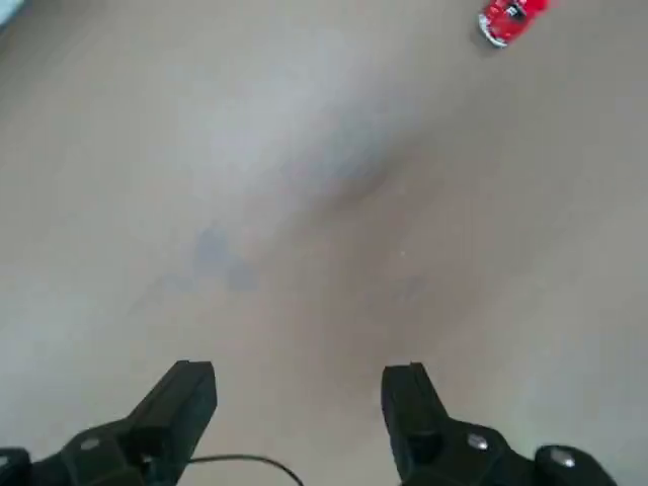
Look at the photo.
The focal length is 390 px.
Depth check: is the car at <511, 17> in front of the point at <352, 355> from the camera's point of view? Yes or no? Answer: Yes.
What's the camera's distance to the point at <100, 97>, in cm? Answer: The point at <100, 97> sits about 42.9 cm away.
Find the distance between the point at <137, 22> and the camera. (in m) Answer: Looks like 0.409 m.
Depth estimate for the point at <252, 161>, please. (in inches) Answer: The point at <252, 161> sits about 17.8 in away.
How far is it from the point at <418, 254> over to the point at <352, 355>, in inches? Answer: ~6.4 in
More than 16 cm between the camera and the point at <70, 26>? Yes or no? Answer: Yes.
